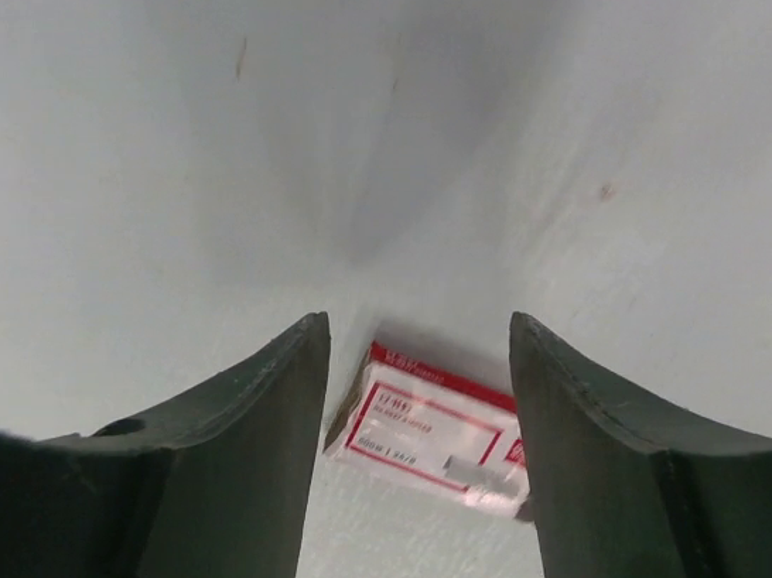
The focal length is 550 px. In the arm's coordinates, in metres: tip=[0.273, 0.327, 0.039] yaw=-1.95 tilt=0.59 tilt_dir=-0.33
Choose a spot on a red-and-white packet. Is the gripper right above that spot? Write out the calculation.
Red-and-white packet: pixel (433, 431)
Spot straight below the gripper: (414, 295)
Error right in the picture ≈ 0.006 m
Error up in the picture ≈ -0.042 m
Picture right, in the arm's axes = (cos(yaw), sin(yaw)) = (cos(-1.95), sin(-1.95)) = (-0.370, -0.929)
Picture up, in the arm's axes = (-sin(yaw), cos(yaw)) = (0.929, -0.370)
Move = error right * picture right + error up * picture up = 0.006 * (-0.370, -0.929) + (-0.042) * (0.929, -0.370) = (-0.041, 0.010) m
Goal = tip + move = (0.273, 0.327) + (-0.041, 0.010) = (0.232, 0.337) m
Distance to move = sqrt((-0.041)^2 + 0.010^2) = 0.042 m
Lined up (within 0.02 m)? 0.042 >= 0.02, so no
